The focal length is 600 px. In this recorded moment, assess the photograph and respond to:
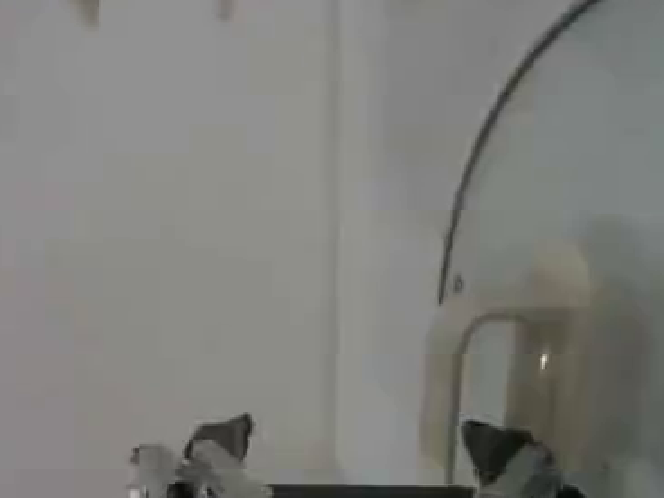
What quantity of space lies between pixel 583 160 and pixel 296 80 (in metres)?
0.416

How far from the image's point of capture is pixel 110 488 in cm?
60.1

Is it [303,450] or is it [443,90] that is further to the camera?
[303,450]

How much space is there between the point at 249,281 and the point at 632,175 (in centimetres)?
45.3

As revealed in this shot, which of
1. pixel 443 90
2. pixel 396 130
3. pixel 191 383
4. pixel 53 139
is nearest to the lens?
pixel 443 90

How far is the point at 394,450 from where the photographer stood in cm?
45.6

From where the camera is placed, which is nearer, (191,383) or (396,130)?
(396,130)

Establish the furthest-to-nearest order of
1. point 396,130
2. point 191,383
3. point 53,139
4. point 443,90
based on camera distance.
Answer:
point 191,383
point 53,139
point 396,130
point 443,90

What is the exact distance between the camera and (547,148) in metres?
0.244

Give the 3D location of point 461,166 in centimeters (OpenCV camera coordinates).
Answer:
(7.1, -4.5, 32.7)

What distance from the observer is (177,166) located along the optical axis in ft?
1.897

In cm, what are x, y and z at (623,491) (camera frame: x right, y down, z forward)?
(10.4, 8.7, 20.7)

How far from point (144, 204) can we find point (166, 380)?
0.590ft

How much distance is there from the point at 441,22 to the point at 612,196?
0.588 feet

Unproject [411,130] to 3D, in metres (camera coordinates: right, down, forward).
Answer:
(0.052, -0.078, 0.398)

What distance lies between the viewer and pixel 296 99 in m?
0.596

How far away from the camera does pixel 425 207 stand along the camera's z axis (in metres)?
0.379

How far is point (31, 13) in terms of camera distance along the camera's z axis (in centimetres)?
53.3

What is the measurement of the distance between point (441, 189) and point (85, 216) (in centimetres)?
36.7

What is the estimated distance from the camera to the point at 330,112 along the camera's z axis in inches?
23.73

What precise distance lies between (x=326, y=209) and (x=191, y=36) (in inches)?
8.20

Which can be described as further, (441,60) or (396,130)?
(396,130)

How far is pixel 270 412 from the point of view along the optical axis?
2.069ft
